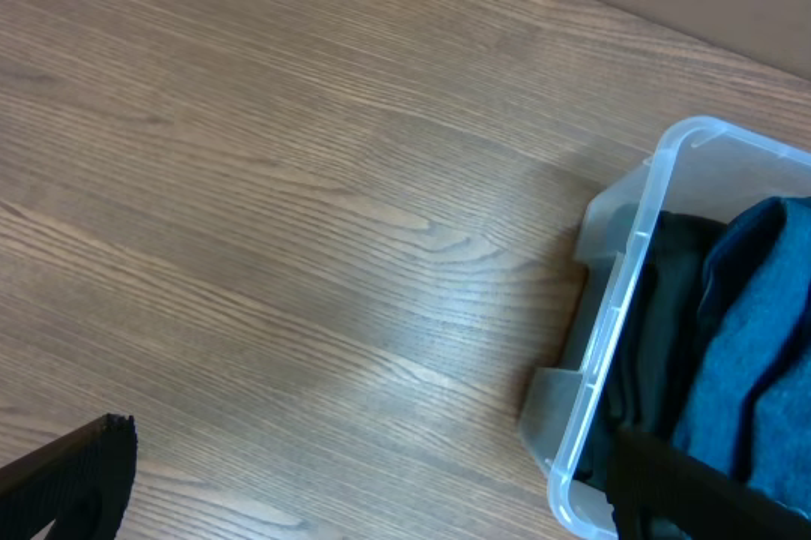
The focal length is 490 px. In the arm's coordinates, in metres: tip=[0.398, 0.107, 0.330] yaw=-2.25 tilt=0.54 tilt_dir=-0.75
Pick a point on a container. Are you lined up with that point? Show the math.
Container: pixel (718, 167)
Where the gripper would land: (353, 340)
Offset right in the image ≈ 0.260 m
Offset up in the image ≈ 0.130 m
Image right, in the arm's axes = (cos(yaw), sin(yaw)) = (cos(-2.25), sin(-2.25)) = (-0.628, -0.778)
Image up, in the arm's axes = (-sin(yaw), cos(yaw)) = (0.778, -0.628)
Move = offset right * image right + offset up * image up = 0.260 * (-0.628, -0.778) + 0.130 * (0.778, -0.628) = (-0.062, -0.284) m
Goal = tip + move = (0.398, 0.107) + (-0.062, -0.284) = (0.336, -0.177) m
Distance to move = sqrt((-0.062)^2 + (-0.284)^2) = 0.291 m
Lined up (within 0.02 m)? 0.291 >= 0.02, so no
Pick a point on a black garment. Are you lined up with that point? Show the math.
Black garment: pixel (655, 365)
Where the gripper would land: (353, 340)
Offset right in the image ≈ 0.199 m
Offset up in the image ≈ -0.009 m
Image right, in the arm's axes = (cos(yaw), sin(yaw)) = (cos(-2.25), sin(-2.25)) = (-0.628, -0.778)
Image up, in the arm's axes = (-sin(yaw), cos(yaw)) = (0.778, -0.628)
Move = offset right * image right + offset up * image up = 0.199 * (-0.628, -0.778) + (-0.009) * (0.778, -0.628) = (-0.132, -0.149) m
Goal = tip + move = (0.398, 0.107) + (-0.132, -0.149) = (0.266, -0.042) m
Distance to move = sqrt((-0.132)^2 + (-0.149)^2) = 0.199 m
Lined up (within 0.02 m)? 0.199 >= 0.02, so no
